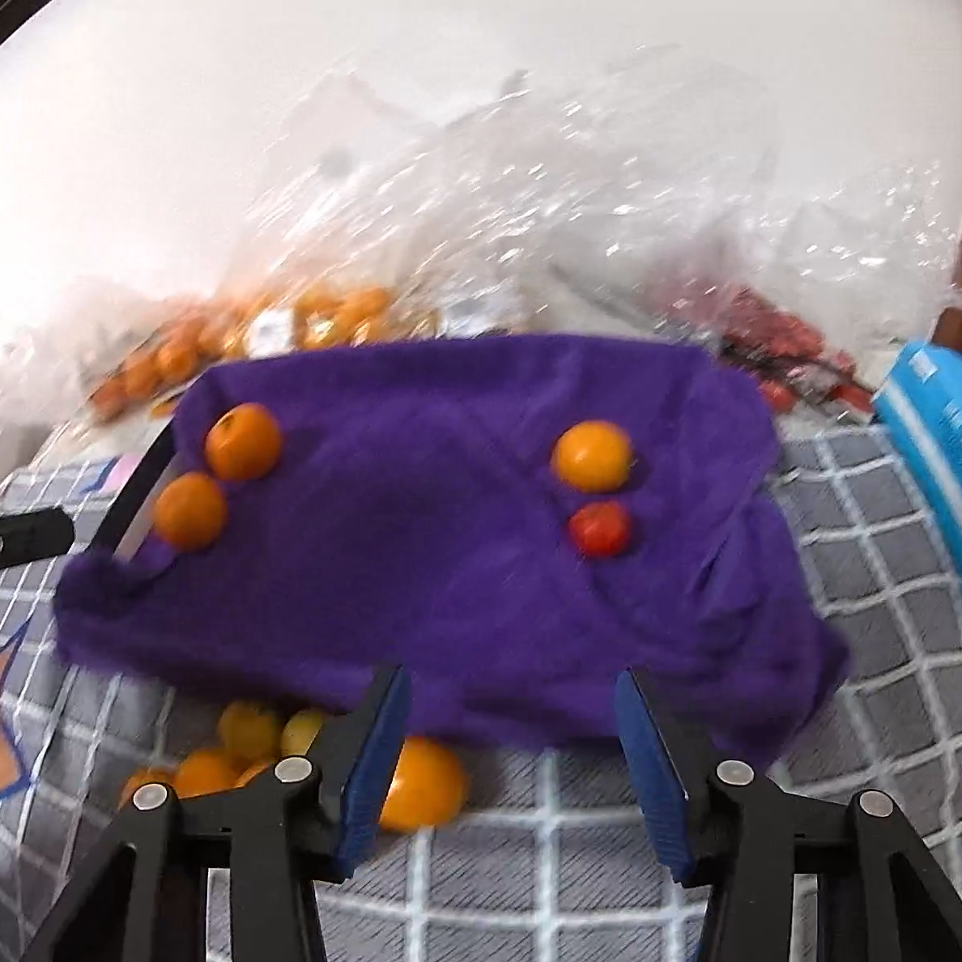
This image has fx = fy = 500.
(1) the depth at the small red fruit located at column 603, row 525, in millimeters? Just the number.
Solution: 196
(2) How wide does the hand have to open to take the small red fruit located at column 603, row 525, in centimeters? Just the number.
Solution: 2.5
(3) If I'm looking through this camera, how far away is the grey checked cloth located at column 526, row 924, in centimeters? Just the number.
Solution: 12.7
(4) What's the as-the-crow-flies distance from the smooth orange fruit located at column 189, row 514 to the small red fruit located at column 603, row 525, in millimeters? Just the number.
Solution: 196
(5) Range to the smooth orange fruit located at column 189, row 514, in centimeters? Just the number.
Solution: 20.9
